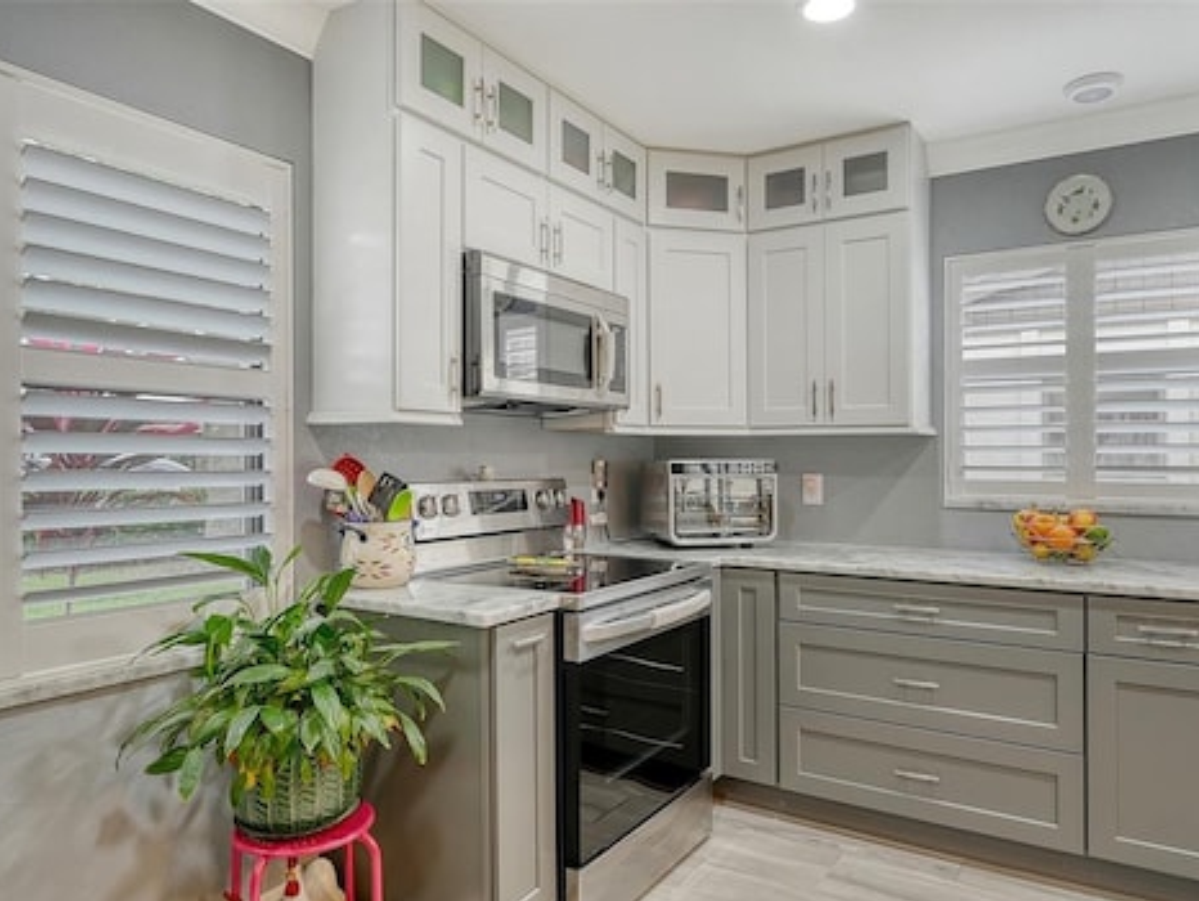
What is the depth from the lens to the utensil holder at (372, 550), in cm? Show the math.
Opposite edges: (339, 555), (415, 555)
Real size parallel to the image plane ≈ 21.1 cm
Apparent size = 415 - 339 = 76 px
Focal length ≈ 810 px
Depth = focal length × real size / apparent size = 810 × 21.1 / 76 = 224.9 cm
